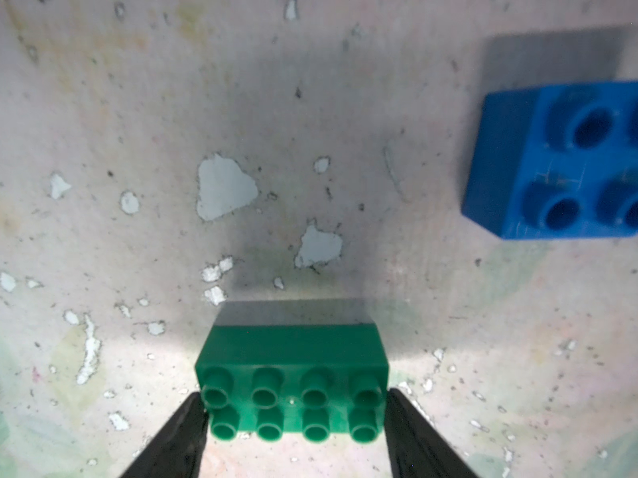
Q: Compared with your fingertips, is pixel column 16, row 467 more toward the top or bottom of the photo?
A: Bottom
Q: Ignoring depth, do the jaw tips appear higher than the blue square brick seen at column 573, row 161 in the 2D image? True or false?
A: False
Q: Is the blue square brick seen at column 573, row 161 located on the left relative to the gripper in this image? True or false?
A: False
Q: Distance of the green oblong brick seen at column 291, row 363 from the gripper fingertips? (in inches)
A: 0.7 in
